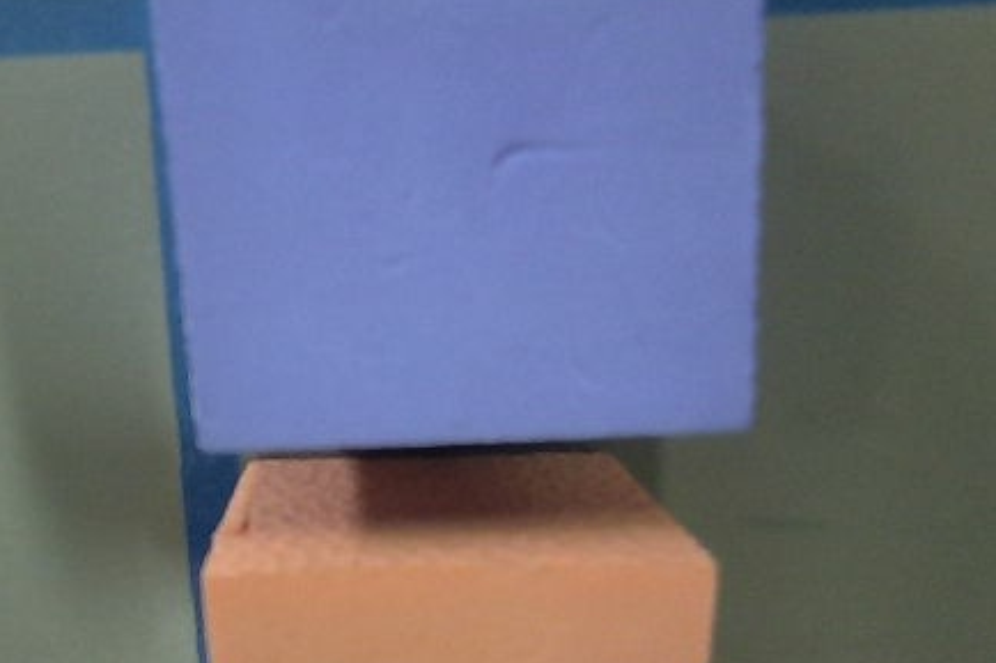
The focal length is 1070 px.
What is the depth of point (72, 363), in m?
0.18
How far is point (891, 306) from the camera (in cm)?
17.3
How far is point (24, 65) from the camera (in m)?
0.17
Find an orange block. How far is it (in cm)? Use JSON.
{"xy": [464, 641], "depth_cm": 12.6}
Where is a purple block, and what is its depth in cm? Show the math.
Position in the image: (464, 143)
Edge pixels: (170, 185), (756, 185)
Size in the image = 756 - 170 = 586 px
Physical size ~ 5.9 cm
Depth = focal length * physical size / size in the image = 1070 * 5.9 / 586 = 10.8 cm
